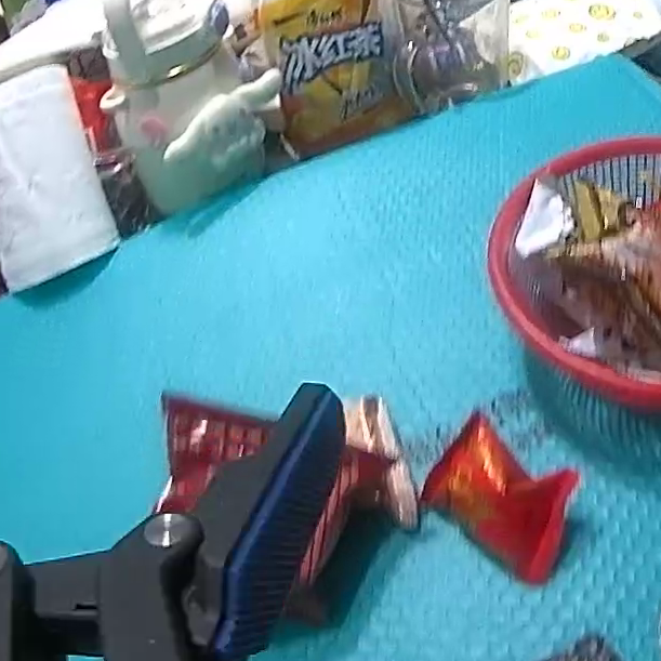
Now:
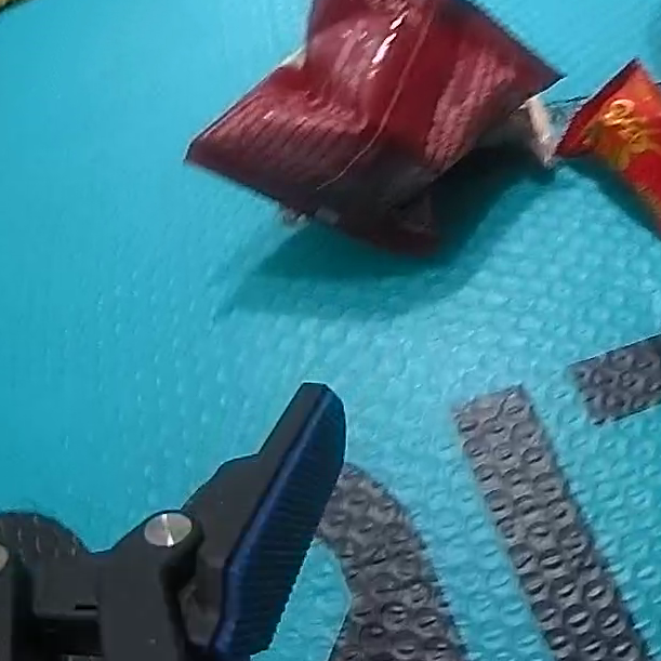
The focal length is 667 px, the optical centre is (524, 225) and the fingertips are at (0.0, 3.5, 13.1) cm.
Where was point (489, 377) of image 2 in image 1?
out of view
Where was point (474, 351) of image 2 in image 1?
out of view
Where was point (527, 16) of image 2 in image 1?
[390, 329]
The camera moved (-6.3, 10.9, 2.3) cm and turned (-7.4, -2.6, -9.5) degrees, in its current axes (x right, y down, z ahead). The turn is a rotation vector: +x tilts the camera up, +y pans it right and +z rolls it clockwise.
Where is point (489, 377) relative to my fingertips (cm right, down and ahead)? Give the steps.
In image 1: out of view, so can't triangulate
Depth by eye ≈ 20.5 cm
Right of the camera = (x - centre x) · depth / focal length = (489 - 524) · 20.5 / 667 = -1.1 cm
Down from the camera = (y - centre y) · depth / focal length = (377 - 225) · 20.5 / 667 = 4.7 cm
Offset = (right, down, depth) - fingertips = (-1.1, 4.7, 20.5) - (0.0, 3.5, 13.1) = (-1.1, 1.2, 7.4) cm
Is that point where the fingertips would close? no
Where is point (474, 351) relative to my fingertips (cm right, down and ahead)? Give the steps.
In image 1: out of view, so can't triangulate
Depth by eye ≈ 21.1 cm
Right of the camera = (x - centre x) · depth / focal length = (474 - 524) · 21.1 / 667 = -1.6 cm
Down from the camera = (y - centre y) · depth / focal length = (351 - 225) · 21.1 / 667 = 4.0 cm
Offset = (right, down, depth) - fingertips = (-1.6, 4.0, 21.1) - (0.0, 3.5, 13.1) = (-1.6, 0.5, 8.0) cm
Is that point where the fingertips would close? no
